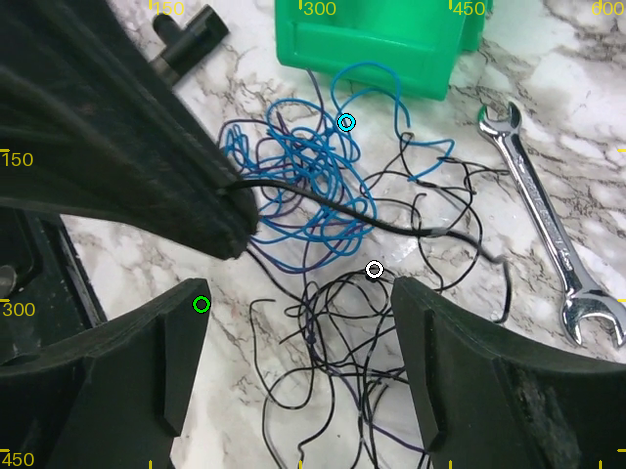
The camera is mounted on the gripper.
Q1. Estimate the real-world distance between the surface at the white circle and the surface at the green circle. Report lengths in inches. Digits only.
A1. 4.7

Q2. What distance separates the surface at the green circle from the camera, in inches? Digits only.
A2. 5.5

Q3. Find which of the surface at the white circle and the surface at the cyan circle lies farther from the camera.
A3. surface at the cyan circle

